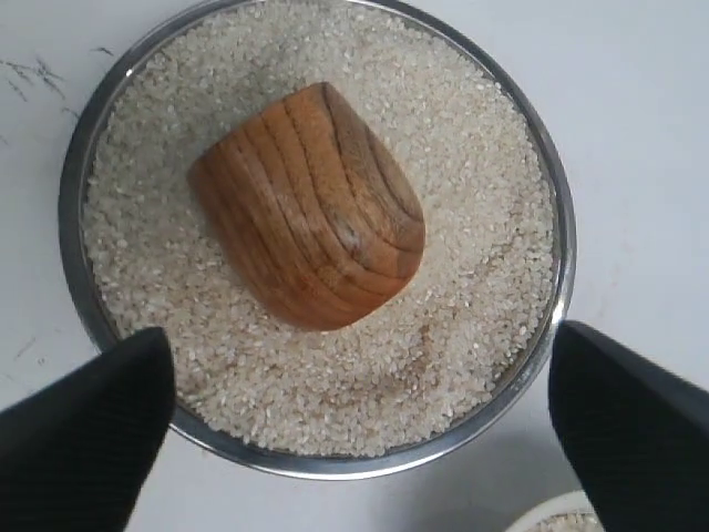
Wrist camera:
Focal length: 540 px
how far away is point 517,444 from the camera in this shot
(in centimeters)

26.7 centimeters

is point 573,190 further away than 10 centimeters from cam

yep

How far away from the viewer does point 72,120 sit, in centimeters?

27.2 centimeters

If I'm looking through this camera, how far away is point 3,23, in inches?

11.0 inches

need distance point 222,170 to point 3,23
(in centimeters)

18.6 centimeters

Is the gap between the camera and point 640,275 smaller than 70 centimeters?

yep

